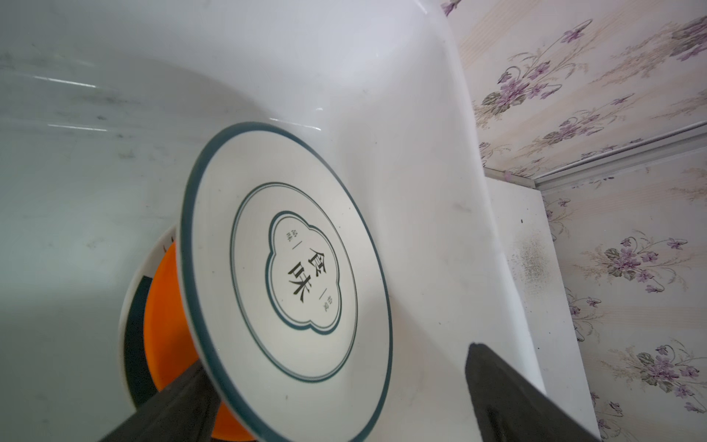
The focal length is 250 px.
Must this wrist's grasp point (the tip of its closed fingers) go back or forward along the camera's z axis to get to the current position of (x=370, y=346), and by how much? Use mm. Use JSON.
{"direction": "forward", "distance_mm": 77}

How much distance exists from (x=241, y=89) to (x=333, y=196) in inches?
4.40

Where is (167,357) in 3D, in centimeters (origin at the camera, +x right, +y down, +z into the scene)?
(-9.8, 7.0, 13.3)

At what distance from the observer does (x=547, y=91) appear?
344mm

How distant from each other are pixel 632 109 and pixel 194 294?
2.113 ft

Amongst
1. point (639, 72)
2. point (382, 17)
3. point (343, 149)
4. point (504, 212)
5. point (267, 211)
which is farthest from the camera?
point (504, 212)

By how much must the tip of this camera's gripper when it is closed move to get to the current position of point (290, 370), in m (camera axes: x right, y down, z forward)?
(-0.027, 0.015, 0.019)

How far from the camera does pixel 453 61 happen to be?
0.175 m

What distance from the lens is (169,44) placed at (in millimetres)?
158

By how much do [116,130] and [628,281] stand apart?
0.898m

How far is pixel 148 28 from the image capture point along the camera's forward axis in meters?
0.147

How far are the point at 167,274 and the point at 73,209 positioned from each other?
8.1 cm

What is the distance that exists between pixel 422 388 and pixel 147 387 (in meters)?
0.185

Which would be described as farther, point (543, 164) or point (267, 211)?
point (543, 164)

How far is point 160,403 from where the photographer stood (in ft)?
0.220

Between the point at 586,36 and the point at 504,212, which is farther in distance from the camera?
the point at 504,212

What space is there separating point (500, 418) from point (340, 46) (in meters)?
0.218

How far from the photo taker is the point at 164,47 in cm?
15.9

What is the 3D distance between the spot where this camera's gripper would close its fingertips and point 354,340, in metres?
0.077

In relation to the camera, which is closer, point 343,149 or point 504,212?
point 343,149

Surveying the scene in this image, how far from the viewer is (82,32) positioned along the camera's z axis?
5.56 inches

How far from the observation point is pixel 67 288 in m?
0.148

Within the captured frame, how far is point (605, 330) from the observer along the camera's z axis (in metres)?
0.582

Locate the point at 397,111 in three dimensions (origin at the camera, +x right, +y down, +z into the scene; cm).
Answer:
(3.9, -8.2, 20.3)

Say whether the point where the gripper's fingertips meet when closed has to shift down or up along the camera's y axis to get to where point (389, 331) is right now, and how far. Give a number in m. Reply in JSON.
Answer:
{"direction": "down", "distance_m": 0.029}

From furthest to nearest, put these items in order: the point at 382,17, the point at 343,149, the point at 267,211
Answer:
the point at 343,149 > the point at 382,17 > the point at 267,211

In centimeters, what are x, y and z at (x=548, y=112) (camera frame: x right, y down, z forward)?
(31.4, -15.6, 39.0)
